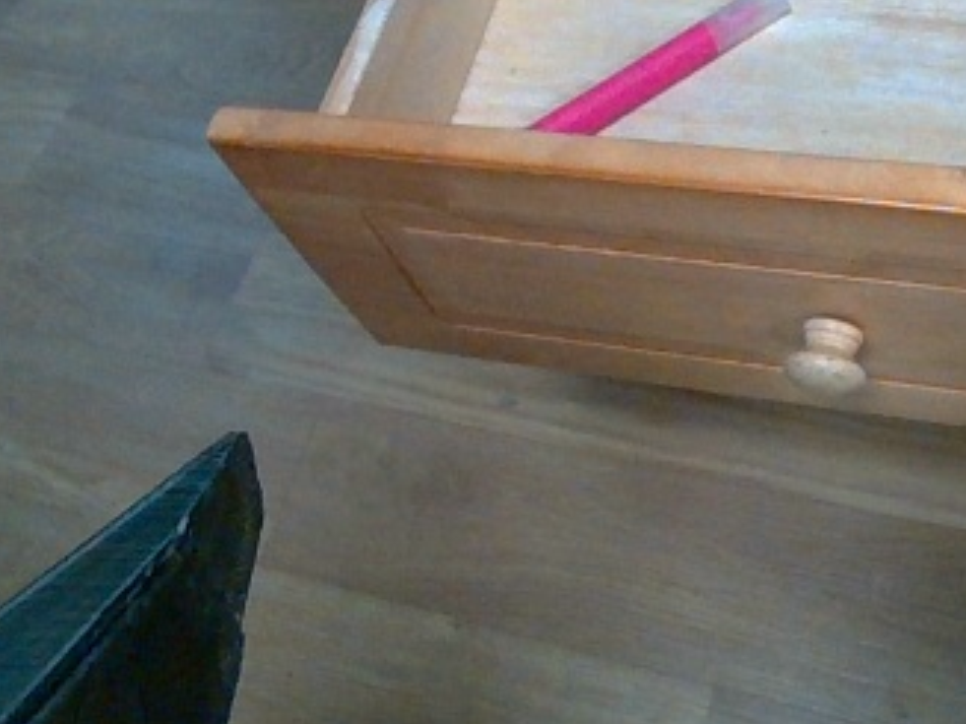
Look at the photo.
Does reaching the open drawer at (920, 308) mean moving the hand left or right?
Right
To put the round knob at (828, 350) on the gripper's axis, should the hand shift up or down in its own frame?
Down
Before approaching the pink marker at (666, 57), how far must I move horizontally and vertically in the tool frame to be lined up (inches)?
Right by 0.3 inches, then down by 4.3 inches
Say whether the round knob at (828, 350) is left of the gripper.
Nope
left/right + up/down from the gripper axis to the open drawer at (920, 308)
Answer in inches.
Right by 2.9 inches, then down by 4.8 inches
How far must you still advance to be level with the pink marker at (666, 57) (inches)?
13.5 inches
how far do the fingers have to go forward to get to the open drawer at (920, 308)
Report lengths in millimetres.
197 millimetres
